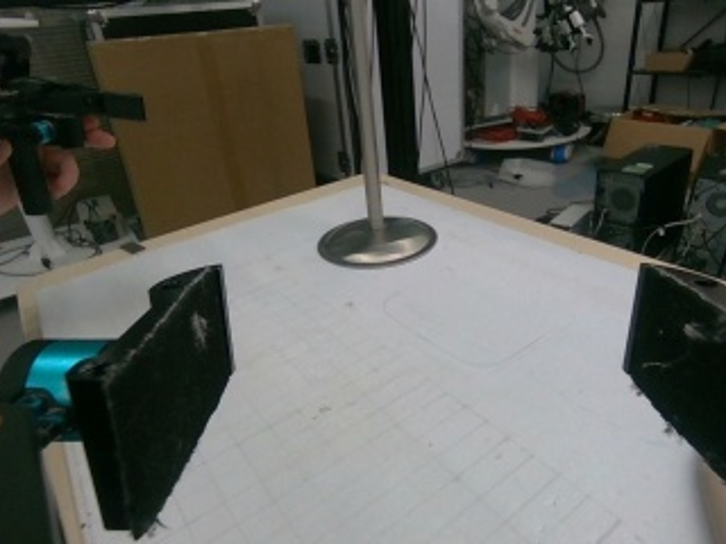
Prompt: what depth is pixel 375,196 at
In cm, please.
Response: Pixel 375,196 lies at roughly 58.7 cm from the camera.

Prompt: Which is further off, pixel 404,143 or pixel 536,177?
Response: In terms of distance to the camera, between pixel 404,143 and pixel 536,177 the larger belongs to pixel 536,177.

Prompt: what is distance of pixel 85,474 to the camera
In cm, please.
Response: The z-distance from the camera to pixel 85,474 is 33.5 cm.

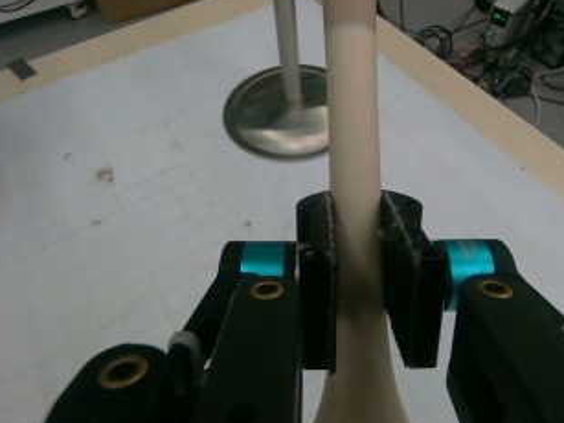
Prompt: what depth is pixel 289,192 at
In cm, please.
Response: Pixel 289,192 lies at roughly 36.8 cm from the camera.

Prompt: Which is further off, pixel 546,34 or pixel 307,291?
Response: In terms of distance to the camera, between pixel 546,34 and pixel 307,291 the larger belongs to pixel 546,34.

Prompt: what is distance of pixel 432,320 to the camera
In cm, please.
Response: The z-distance from the camera to pixel 432,320 is 7.6 cm.

